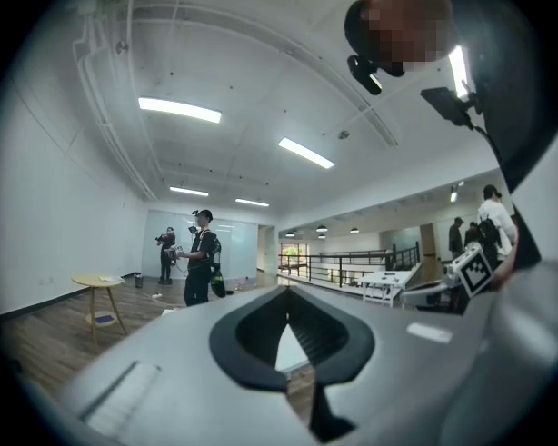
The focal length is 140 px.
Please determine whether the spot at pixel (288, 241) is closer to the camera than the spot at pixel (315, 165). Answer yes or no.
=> no
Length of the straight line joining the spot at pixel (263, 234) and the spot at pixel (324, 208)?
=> 344 cm
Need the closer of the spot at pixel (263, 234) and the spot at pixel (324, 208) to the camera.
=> the spot at pixel (324, 208)
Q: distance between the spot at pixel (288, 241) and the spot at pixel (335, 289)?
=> 300 cm
